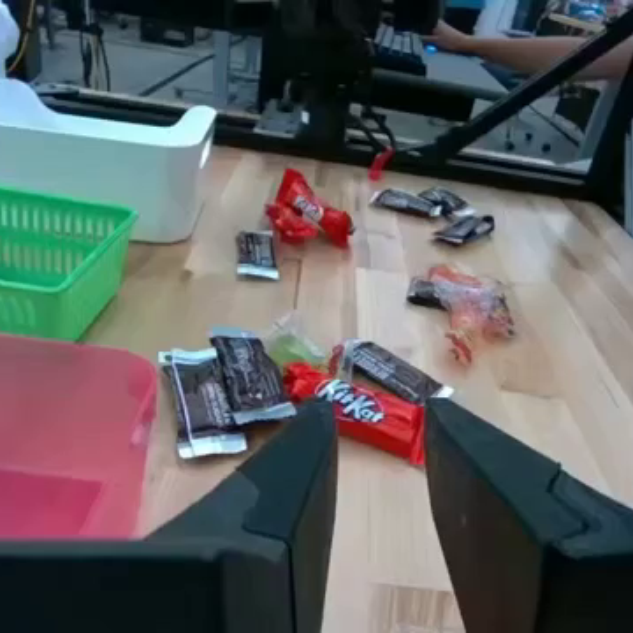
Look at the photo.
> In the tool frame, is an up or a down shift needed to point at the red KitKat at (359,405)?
down
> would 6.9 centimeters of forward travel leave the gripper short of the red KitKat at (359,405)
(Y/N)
Y
